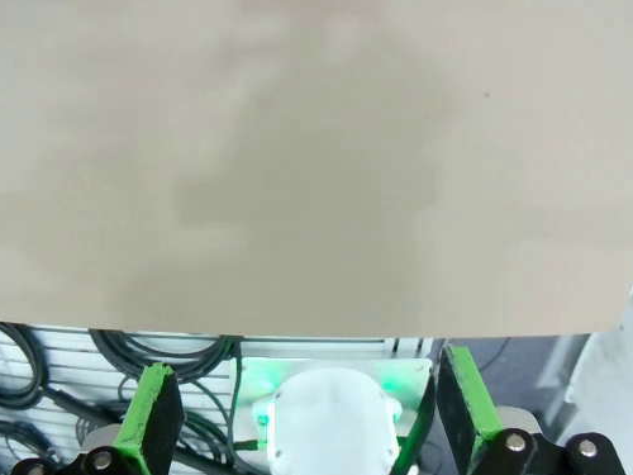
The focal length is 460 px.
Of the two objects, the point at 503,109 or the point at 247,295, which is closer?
the point at 503,109

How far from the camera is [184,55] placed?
9.27 inches

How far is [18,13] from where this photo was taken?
21.1cm

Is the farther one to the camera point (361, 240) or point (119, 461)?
point (361, 240)

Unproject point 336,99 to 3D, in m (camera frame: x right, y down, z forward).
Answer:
(0.011, -0.079, 0.253)

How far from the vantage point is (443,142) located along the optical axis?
0.881 feet

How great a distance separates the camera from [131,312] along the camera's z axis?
1.007 ft

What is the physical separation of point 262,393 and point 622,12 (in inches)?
20.61

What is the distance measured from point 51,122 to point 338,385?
15.75 inches

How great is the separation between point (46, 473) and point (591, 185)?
1.121ft

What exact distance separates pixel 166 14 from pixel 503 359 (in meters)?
1.643

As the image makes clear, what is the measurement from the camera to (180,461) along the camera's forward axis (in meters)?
0.554

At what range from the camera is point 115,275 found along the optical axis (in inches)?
11.56

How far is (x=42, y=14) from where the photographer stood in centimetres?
21.4

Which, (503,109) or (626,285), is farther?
(626,285)

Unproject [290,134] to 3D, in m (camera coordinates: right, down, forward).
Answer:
(-0.015, -0.059, 0.261)

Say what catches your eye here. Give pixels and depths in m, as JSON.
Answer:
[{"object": "tan table", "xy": [276, 137], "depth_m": 0.261}]

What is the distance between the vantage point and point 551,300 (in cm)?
32.8
